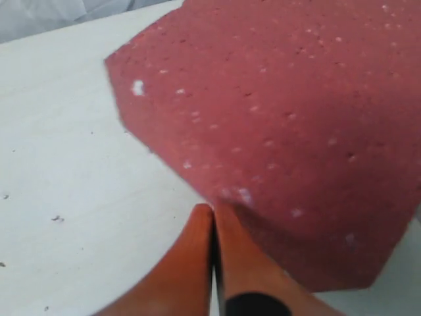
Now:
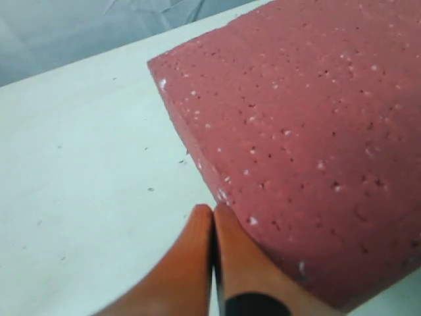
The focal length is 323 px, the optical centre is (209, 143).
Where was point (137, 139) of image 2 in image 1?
[13, 178]
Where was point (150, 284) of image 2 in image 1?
on the gripper
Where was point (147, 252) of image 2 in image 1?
out of view
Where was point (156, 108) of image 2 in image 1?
[49, 131]
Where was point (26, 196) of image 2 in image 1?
out of view
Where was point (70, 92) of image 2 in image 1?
out of view
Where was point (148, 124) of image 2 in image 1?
[33, 155]
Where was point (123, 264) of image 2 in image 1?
out of view
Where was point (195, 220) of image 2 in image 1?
on the gripper
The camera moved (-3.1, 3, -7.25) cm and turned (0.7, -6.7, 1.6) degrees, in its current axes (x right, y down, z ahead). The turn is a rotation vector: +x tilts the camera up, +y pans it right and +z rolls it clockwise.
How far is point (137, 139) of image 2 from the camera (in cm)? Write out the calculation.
In image 1: (13, 178)
Lens distortion: small
Without the rotation = (13, 178) rotated by (-0.7, 6.7, -1.6) degrees = (62, 184)
Shift in x = 62 - 137 = -75 px
Pixels from centre = 62 - 209 = -147 px
Depth = (focal length * move right - pixels from centre * move ahead) / shift = (323 * (-3.1) - (-147) * (-7.25)) / (-75) = (-1001.3 - 1065.75) / (-75) = -2067.05 / (-75) = 27.6 cm
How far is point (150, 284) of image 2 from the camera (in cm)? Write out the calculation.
In image 1: it moves with the camera, so can't triangulate
Depth ~ 6.9 cm
